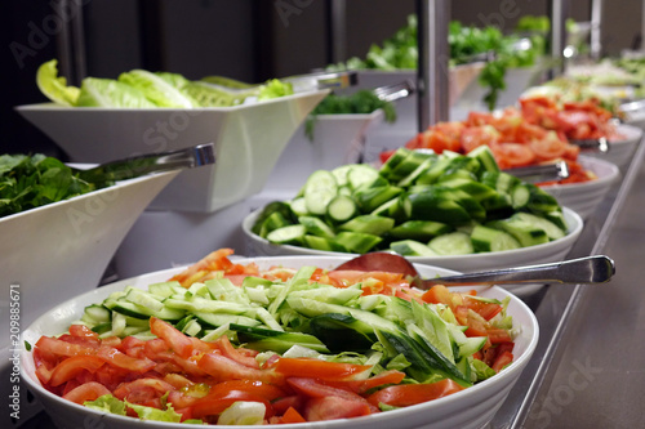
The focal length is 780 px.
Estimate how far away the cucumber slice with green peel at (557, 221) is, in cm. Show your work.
Endpoints: (544, 214), (567, 230)
Physical size ≈ 4.4 cm
Size in the image = √((567 − 544)² + (230 − 214)²) = 28 px
Distance = focal length × physical size / size in the image = 780 × 4.4 / 28 = 122.6 cm
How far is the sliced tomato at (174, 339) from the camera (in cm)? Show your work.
Endpoints: (149, 321), (193, 351)
Physical size ≈ 4.7 cm
Size in the image = √((193 − 149)² + (351 − 321)²) = 53 px
Distance = focal length × physical size / size in the image = 780 × 4.7 / 53 = 69.2 cm
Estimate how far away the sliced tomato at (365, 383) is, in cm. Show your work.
Endpoints: (333, 387), (405, 375)
Physical size ≈ 6.0 cm
Size in the image = √((405 − 333)² + (387 − 375)²) = 73 px
Distance = focal length × physical size / size in the image = 780 × 6.0 / 73 = 64.1 cm
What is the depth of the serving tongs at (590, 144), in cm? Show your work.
Endpoints: (571, 143), (609, 143)
Physical size ≈ 9.7 cm
Size in the image = 609 − 571 = 38 px
Distance = focal length × physical size / size in the image = 780 × 9.7 / 38 = 199.1 cm
